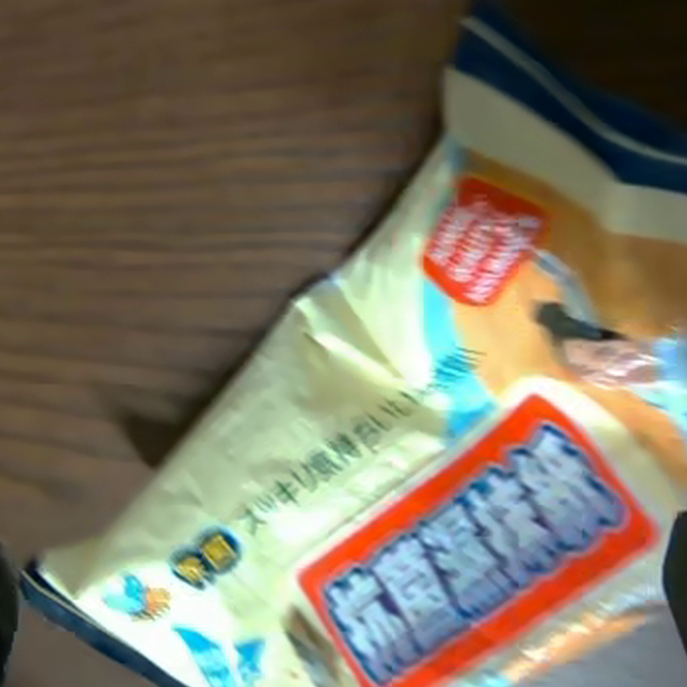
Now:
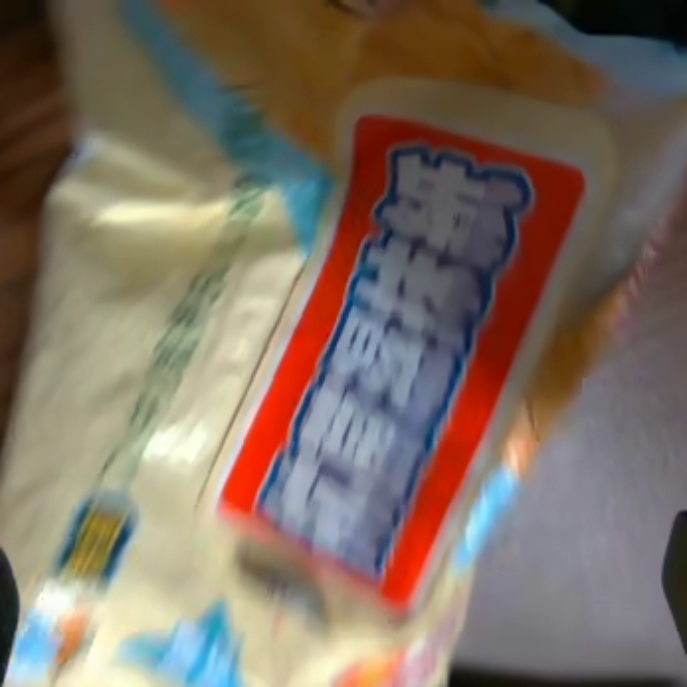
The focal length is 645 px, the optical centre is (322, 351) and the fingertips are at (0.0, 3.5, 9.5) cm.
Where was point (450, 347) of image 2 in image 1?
[512, 578]
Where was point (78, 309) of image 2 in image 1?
[275, 398]
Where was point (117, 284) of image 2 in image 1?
[310, 395]
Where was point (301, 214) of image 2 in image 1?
[457, 416]
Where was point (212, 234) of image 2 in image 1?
[389, 393]
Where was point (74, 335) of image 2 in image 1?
[263, 413]
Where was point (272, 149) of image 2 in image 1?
[464, 381]
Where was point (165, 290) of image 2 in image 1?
[338, 417]
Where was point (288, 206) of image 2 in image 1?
[451, 406]
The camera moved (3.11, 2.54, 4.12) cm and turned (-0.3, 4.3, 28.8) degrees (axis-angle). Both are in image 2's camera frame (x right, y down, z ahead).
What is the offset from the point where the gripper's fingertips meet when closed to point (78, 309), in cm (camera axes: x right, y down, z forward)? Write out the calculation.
In image 1: (275, 398)
Lens distortion: small
Corrected for the turn = (275, 398) rotated by (0.3, -4.3, -28.8) degrees = (256, 424)
Parallax in x = 256 - 78 = 178 px
Pixels from centre = 256 - 322 = -66 px
Depth = (focal length * move right - pixels from centre * move ahead) / parallax = (645 * 3.11 - (-66) * 4.12) / 178 = (2005.95 - (-271.92)) / 178 = 2277.87 / 178 = 12.8 cm
Right of the camera = (x - centre x) * depth / focal length = (78 - 322) * 12.8 / 645 = -4.8 cm
Down from the camera = (y - centre y) * depth / focal length = (309 - 351) * 12.8 / 645 = -0.8 cm
From the fingertips = (right, down, depth) - fingertips = (-4.8, -0.8, 12.8) - (0.0, 3.5, 9.5) = (-4.8, -4.3, 3.3) cm
Is that point where the fingertips would close? no
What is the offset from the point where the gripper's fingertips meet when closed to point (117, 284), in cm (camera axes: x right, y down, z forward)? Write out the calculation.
In image 1: (310, 395)
Lens distortion: small
Corrected for the turn = (310, 395) rotated by (0.3, -4.3, -28.8) degrees = (285, 404)
Parallax in x = 285 - 117 = 168 px
Pixels from centre = 285 - 322 = -37 px
Depth = (focal length * move right - pixels from centre * move ahead) / parallax = (645 * 3.11 - (-37) * 4.12) / 168 = (2005.95 - (-152.44)) / 168 = 2158.39 / 168 = 12.8 cm
Right of the camera = (x - centre x) * depth / focal length = (117 - 322) * 12.8 / 645 = -4.1 cm
Down from the camera = (y - centre y) * depth / focal length = (284 - 351) * 12.8 / 645 = -1.3 cm
From the fingertips = (right, down, depth) - fingertips = (-4.1, -1.3, 12.8) - (0.0, 3.5, 9.5) = (-4.1, -4.8, 3.3) cm
Is that point where the fingertips would close? no
